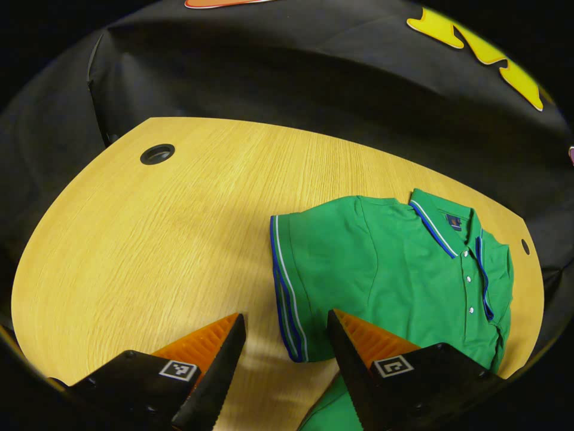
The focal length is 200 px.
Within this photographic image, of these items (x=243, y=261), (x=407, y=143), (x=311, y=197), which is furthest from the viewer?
(x=407, y=143)

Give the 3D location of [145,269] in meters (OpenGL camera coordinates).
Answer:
(-0.150, -0.064, -0.155)

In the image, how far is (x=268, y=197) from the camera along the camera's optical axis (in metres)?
0.225

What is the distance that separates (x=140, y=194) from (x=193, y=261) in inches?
5.63

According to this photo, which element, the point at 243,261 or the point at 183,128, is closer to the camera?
the point at 243,261

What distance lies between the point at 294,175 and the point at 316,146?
0.278 feet

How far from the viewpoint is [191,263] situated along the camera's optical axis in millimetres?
169

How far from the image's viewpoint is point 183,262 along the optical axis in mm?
168

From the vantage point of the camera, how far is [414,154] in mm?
318

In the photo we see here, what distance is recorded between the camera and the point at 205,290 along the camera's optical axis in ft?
0.511

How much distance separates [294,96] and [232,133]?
129 millimetres

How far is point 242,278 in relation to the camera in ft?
0.549

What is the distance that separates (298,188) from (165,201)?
0.171 metres

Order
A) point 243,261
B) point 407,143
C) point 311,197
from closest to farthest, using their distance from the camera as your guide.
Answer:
point 243,261, point 311,197, point 407,143

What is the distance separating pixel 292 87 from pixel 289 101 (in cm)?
3.3

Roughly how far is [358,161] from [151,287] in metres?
0.338

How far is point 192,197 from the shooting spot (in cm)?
21.4

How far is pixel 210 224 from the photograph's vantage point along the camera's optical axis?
0.195 meters

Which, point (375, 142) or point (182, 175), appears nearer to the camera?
point (182, 175)

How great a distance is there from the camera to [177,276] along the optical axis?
0.158 m

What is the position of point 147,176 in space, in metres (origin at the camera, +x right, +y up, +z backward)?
(-0.210, 0.068, -0.227)

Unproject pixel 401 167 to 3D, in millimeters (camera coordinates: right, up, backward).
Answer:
(208, 99, -295)
